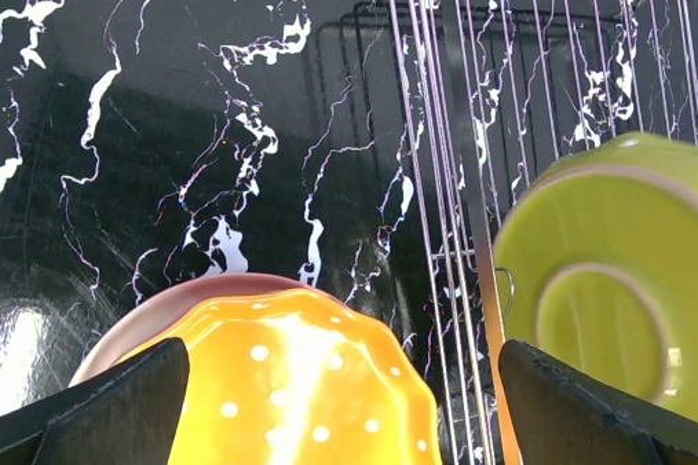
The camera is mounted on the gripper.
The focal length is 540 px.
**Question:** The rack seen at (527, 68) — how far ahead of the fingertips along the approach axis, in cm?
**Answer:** 31.3 cm

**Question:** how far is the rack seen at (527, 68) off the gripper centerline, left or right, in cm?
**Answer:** 13.4 cm to the right

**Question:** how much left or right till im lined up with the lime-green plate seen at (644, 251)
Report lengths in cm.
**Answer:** 11.3 cm to the right

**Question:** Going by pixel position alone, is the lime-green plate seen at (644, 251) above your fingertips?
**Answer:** yes

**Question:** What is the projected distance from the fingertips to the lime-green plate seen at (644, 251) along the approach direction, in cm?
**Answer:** 6.1 cm

